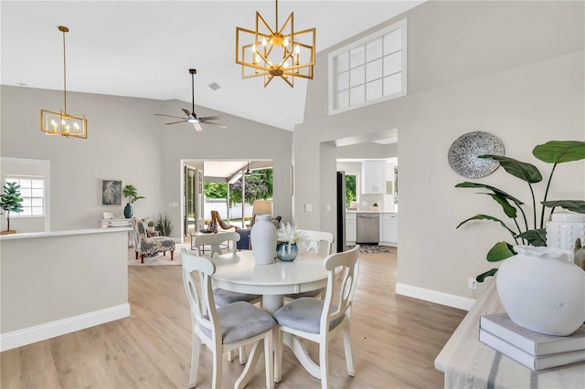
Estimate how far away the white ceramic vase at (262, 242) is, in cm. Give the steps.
Edges: (264, 214), (264, 265)
Real size ≈ 39.5 cm
Size in the image = 265 - 214 = 51 px
Focal length ≈ 290 px
Distance from the camera = focal length × real size / size in the image = 290 × 39.5 / 51 = 224.6 cm
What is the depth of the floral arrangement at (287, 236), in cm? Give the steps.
Edges: (289, 222), (289, 248)
Real size ≈ 20.8 cm
Size in the image = 248 - 222 = 26 px
Distance from the camera = focal length × real size / size in the image = 290 × 20.8 / 26 = 232.0 cm
